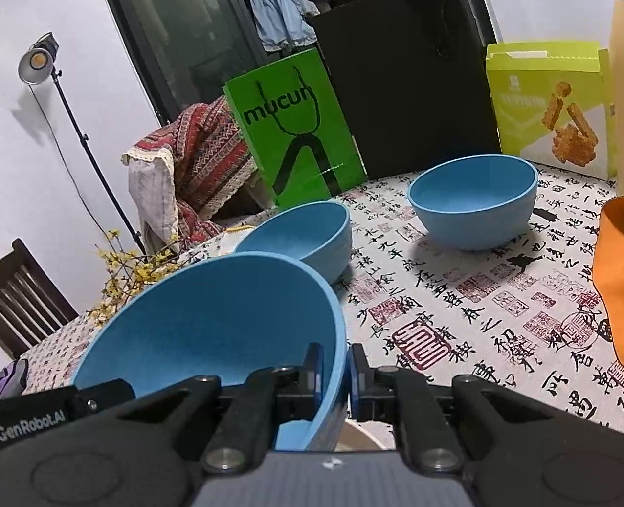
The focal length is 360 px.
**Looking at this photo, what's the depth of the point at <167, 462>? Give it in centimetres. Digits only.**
5

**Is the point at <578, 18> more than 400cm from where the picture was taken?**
No

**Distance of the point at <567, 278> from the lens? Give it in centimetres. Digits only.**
29

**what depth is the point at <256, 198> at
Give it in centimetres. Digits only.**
134

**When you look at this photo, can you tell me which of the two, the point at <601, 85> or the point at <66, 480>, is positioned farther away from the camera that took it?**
point at <601, 85>

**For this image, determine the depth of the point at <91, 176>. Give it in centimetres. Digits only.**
160

